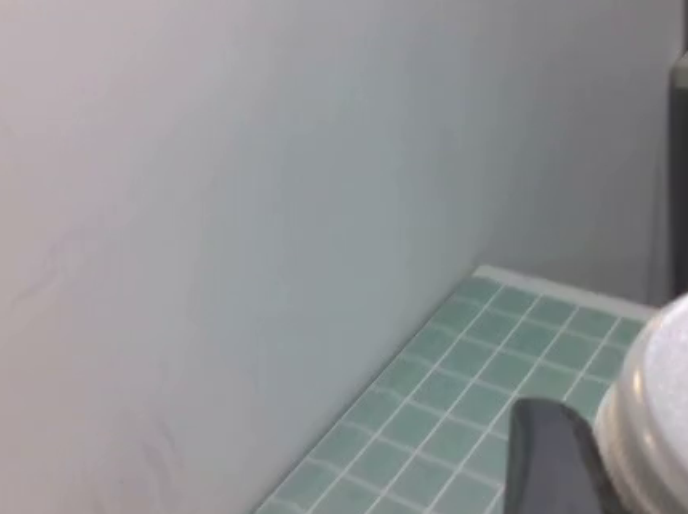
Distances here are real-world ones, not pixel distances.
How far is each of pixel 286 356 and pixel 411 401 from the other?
15.2 cm

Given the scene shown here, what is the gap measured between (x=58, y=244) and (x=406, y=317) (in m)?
0.400

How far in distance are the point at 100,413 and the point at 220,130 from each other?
0.182 metres

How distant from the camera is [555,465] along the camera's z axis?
90mm

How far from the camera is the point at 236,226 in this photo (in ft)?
2.045

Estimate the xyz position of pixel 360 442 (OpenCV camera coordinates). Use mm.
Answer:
(13, 152, 787)

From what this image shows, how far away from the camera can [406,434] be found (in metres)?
0.785

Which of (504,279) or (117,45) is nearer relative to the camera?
(117,45)

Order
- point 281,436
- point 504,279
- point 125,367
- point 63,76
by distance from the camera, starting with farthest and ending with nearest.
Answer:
point 504,279 > point 281,436 > point 125,367 > point 63,76

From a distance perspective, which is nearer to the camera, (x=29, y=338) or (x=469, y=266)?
(x=29, y=338)

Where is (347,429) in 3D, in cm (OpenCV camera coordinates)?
(0.3, 14.4, 80.1)

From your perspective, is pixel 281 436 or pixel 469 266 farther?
pixel 469 266

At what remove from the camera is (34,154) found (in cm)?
48.3

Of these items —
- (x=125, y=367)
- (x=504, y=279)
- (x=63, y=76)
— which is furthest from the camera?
(x=504, y=279)

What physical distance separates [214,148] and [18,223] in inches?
5.43

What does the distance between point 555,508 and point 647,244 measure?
1.293 m

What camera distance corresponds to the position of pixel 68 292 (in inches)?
20.70

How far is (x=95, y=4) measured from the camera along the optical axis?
1.599 ft

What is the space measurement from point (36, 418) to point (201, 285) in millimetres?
130

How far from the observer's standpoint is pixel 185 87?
0.553m

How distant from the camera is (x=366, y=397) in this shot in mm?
827

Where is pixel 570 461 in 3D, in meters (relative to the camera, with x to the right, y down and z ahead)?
(0.022, 0.020, 0.092)

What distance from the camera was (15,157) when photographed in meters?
0.474
